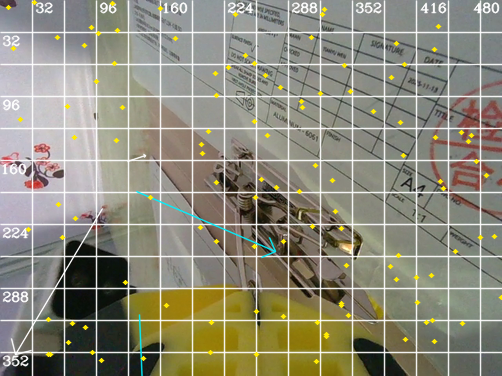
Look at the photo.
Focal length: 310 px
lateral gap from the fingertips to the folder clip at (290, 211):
Right by 1.1 centimetres.
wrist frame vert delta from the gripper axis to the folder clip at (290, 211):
Up by 2.2 centimetres.
